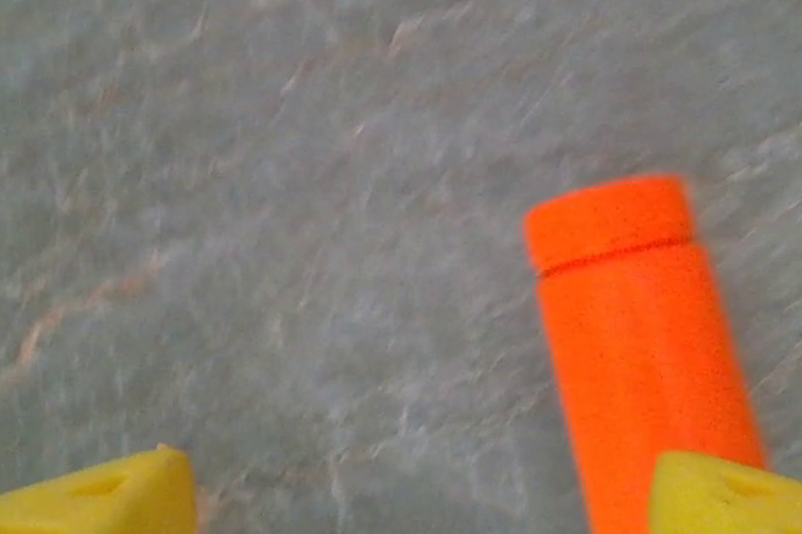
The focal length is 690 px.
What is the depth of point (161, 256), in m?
0.295
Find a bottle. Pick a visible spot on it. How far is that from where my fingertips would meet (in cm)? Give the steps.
Where the fingertips would meet: at (422, 484), depth ≈ 9.3 cm
Bottle: at (644, 370), depth ≈ 18.6 cm
Forward = object depth - fingertip depth = 18.6 - 9.3 = 9.3 cm
Right of the fingertips ≈ 6.0 cm
Down from the fingertips ≈ 0.4 cm
Straight-line distance = √(forward² + right² + down²) = √(9.3² + 6.0² + 0.4²) = 11.1 cm
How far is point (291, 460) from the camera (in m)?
0.267
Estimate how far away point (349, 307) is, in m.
0.267
